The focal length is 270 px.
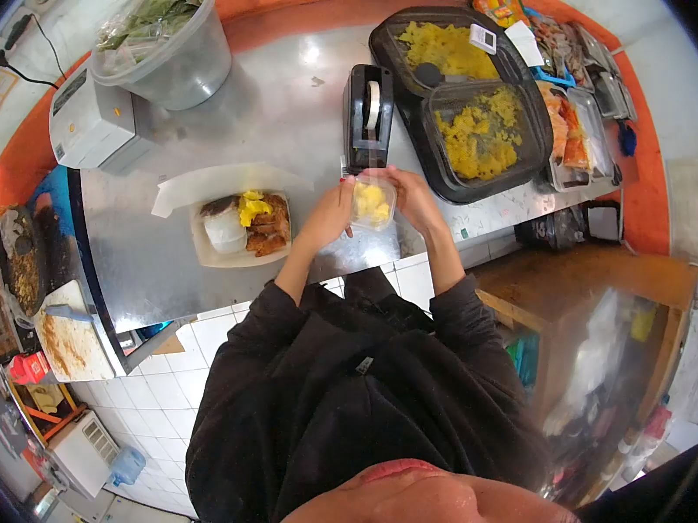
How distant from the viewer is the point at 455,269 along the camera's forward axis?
389 millimetres

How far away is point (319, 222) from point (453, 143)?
328 millimetres

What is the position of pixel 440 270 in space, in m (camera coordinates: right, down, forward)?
(0.142, 0.014, 0.398)

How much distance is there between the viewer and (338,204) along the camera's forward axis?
1.256 feet

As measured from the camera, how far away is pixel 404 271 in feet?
4.64

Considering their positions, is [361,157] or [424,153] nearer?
[361,157]

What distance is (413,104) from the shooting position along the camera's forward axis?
462 mm

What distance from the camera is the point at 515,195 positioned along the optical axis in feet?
1.77

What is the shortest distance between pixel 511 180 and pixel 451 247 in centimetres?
26.4

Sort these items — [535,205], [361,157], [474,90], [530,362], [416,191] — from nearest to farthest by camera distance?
[416,191] < [361,157] < [474,90] < [535,205] < [530,362]

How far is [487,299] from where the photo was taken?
39.14 inches

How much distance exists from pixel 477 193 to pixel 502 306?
2.032 ft

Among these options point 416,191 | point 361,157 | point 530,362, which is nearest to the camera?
point 416,191

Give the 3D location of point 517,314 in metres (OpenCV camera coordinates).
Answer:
(0.623, 0.198, 0.840)

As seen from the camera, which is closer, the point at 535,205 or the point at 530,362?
the point at 535,205

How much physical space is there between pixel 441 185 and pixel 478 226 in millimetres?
129

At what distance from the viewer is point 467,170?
1.580 feet

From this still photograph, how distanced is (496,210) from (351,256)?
1.153 ft

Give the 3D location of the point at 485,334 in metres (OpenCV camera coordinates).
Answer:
(0.212, 0.114, 0.369)

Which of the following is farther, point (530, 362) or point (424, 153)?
point (530, 362)

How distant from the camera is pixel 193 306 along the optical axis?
498 mm

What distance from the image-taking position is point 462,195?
0.49 meters

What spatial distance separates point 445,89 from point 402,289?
1.12m
